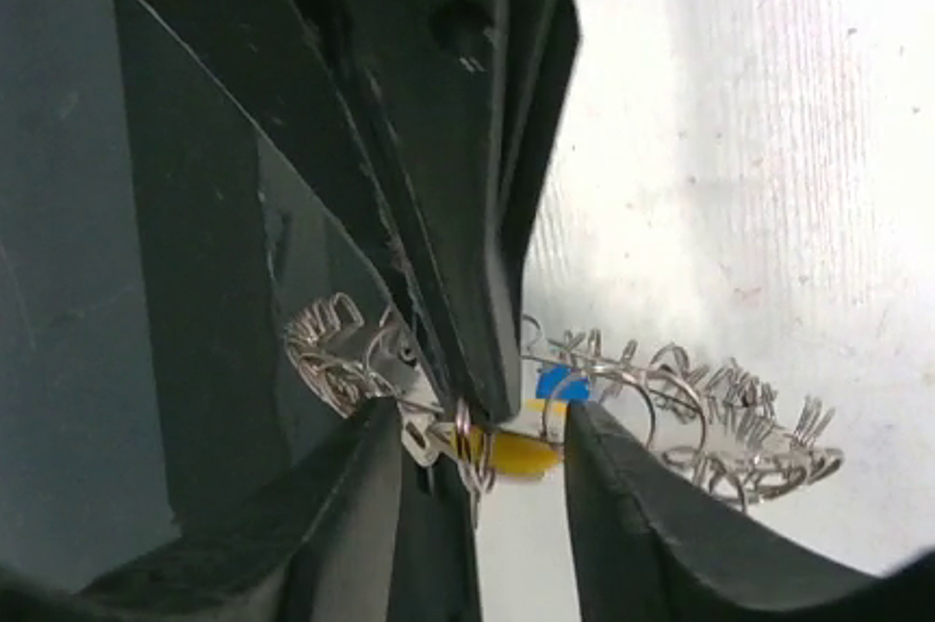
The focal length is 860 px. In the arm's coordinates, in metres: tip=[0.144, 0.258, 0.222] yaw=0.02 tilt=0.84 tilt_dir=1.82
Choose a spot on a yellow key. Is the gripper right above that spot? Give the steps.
Yellow key: pixel (515, 451)
Where the gripper would land: (488, 410)
Offset right in the image: about 0.001 m
Offset up in the image: about -0.010 m
Image right, in the arm's axes = (cos(yaw), sin(yaw)) = (cos(0.02), sin(0.02)) = (1.000, 0.020)
Image up, in the arm's axes = (-sin(yaw), cos(yaw)) = (-0.020, 1.000)
Move = offset right * image right + offset up * image up = 0.001 * (1.000, 0.020) + (-0.010) * (-0.020, 1.000) = (0.001, -0.010) m
Goal = tip + move = (0.144, 0.258) + (0.001, -0.010) = (0.145, 0.248) m
Distance to move = sqrt(0.001^2 + (-0.010)^2) = 0.010 m
Lined up (within 0.02 m)? 0.010 < 0.02, so yes
